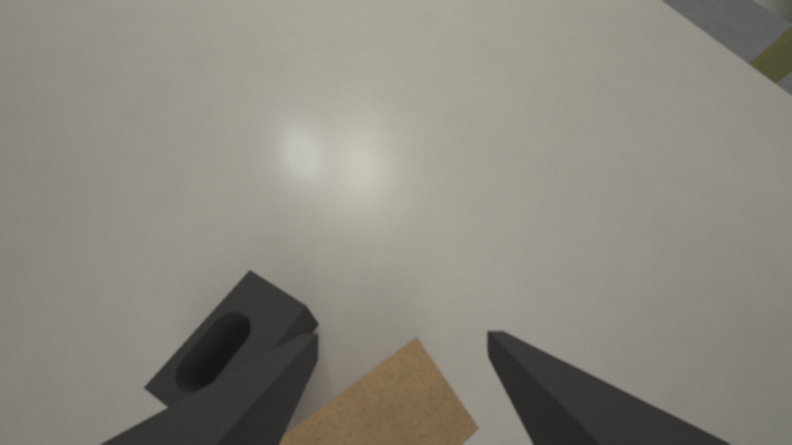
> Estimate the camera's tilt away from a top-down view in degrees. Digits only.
31
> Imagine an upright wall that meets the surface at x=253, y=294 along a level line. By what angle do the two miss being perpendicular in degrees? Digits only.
0
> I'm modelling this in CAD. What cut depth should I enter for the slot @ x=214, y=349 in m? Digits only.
0.05
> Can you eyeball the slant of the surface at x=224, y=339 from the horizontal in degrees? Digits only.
90
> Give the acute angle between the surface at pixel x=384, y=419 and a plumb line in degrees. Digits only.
90
